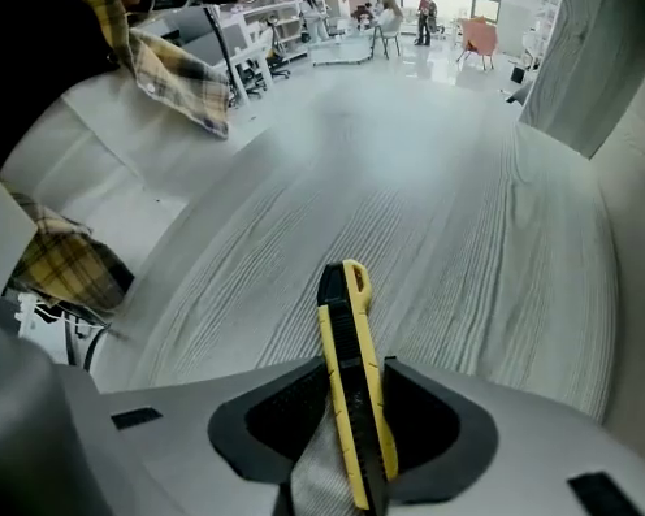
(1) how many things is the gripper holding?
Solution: the gripper is holding one thing.
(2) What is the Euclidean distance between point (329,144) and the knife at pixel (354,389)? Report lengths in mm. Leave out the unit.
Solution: 230
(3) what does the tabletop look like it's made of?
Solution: it looks like wood or a wood-grain laminate.
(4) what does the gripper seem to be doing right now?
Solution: holding a utility knife over a table
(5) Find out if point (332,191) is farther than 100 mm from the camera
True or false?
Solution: true
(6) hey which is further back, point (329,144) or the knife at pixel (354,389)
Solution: point (329,144)
